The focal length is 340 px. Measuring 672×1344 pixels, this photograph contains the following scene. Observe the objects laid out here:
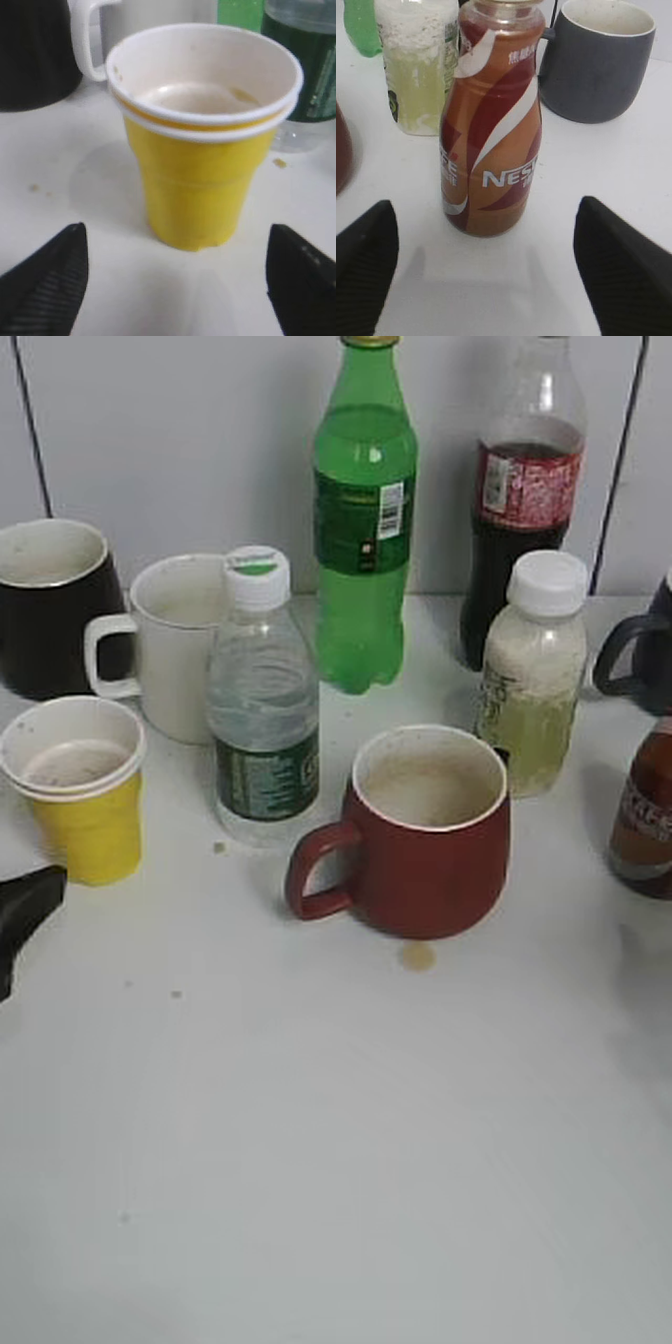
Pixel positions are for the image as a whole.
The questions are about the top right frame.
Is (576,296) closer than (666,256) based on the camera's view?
No

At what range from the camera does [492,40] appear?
0.135 m

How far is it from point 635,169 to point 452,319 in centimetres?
17.6

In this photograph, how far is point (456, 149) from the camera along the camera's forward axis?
0.171 m

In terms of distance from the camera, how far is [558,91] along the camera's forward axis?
29.5 centimetres

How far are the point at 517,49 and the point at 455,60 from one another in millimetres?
116

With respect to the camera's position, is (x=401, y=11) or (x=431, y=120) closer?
(x=401, y=11)

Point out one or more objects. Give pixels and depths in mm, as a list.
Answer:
- coffee [492,134]: 159 mm

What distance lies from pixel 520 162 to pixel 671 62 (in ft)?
1.051

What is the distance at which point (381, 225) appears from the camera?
10.3cm

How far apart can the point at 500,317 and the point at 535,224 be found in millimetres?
64

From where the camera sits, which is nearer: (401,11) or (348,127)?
(401,11)

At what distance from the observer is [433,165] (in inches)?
10.05

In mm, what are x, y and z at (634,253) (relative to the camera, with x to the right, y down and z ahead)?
(31, 20, 85)

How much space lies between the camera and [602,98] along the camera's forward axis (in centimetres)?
28.4

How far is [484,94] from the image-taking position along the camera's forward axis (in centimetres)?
14.9

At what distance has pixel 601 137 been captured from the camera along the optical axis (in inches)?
11.70

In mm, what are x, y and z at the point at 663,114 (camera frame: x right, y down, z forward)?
(149, -51, 329)
